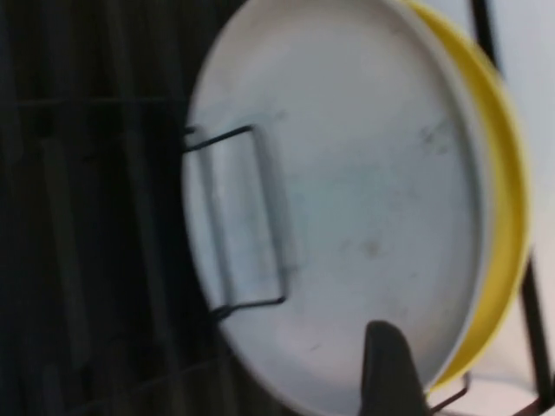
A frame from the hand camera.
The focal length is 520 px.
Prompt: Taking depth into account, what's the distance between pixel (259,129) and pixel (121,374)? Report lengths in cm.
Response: 15.7 centimeters.

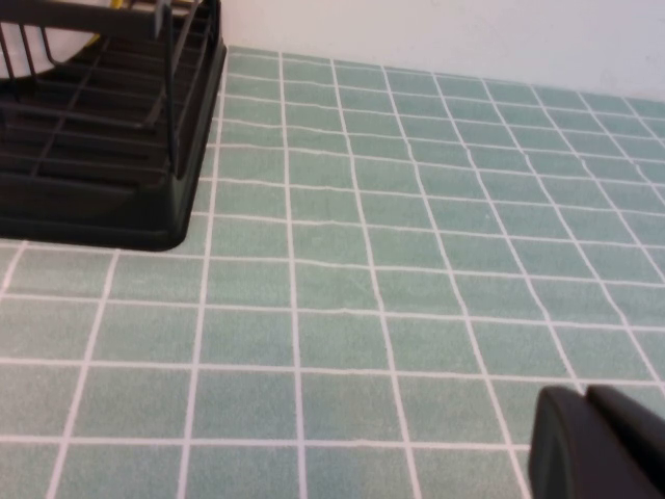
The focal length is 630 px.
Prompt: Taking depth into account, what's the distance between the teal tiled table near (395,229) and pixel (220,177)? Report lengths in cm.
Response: 12.0 centimeters.

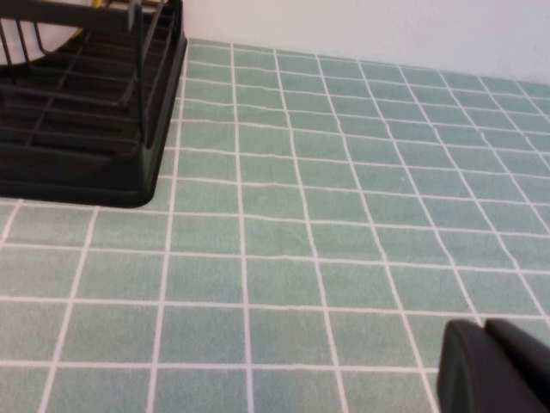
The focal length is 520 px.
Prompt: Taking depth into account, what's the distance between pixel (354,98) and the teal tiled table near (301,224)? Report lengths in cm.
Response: 20.5 centimeters.

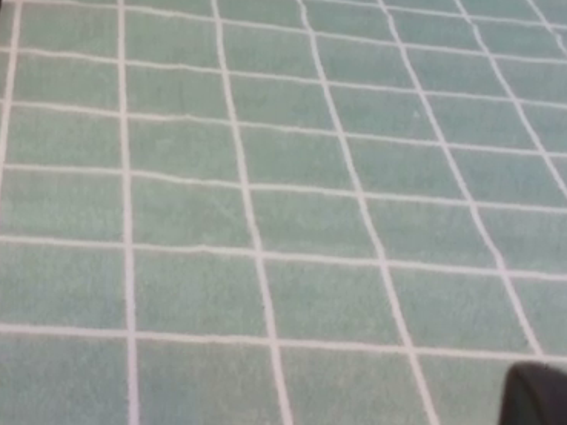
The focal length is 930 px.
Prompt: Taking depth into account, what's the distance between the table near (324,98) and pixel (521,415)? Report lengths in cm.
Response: 33.0 centimeters.

